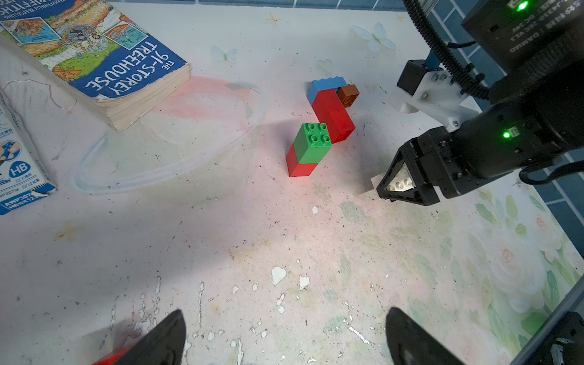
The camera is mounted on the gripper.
The TCP must translate sideways to align with the blue brick at pixel [325, 84], by 2.7 in right.
The green brick at pixel [313, 145] lies roughly 7.2 in from the fingertips.
Along the gripper's pointing direction, the blue brick at pixel [325, 84] lies ahead of the fingertips by 12.7 in.
